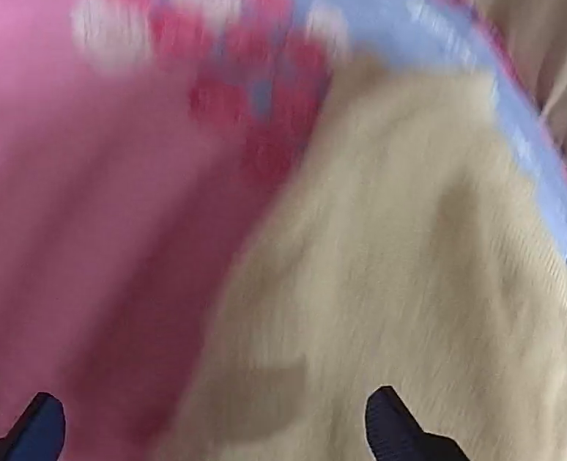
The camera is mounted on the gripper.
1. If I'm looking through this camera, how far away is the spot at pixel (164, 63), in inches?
The spot at pixel (164, 63) sits about 6.3in away.
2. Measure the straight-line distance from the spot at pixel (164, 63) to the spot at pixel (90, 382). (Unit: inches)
It's about 4.6in.
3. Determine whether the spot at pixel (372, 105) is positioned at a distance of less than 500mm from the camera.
Yes
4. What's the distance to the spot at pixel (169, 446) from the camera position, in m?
Looks like 0.121m.
